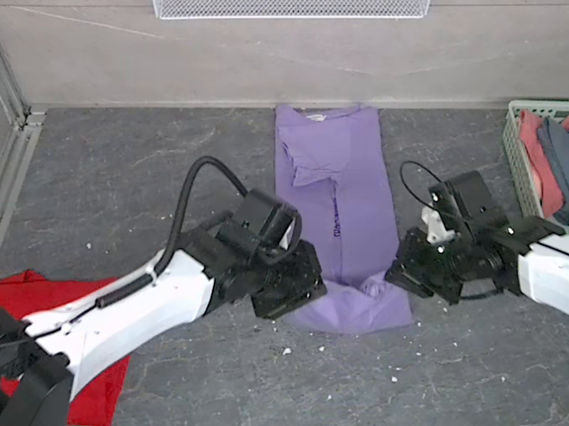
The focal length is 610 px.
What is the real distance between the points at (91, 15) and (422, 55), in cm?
61.8
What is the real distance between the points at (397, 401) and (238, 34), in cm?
68.5
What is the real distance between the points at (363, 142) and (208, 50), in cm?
34.3
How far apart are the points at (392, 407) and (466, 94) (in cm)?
66.2
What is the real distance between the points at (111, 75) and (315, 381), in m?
0.700
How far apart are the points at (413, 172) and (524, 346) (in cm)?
35.4
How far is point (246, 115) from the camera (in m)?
1.216
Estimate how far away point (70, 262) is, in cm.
100.9
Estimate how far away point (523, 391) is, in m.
0.877
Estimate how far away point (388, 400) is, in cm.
86.6
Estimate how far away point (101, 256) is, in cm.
101.6
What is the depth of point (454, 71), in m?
1.209
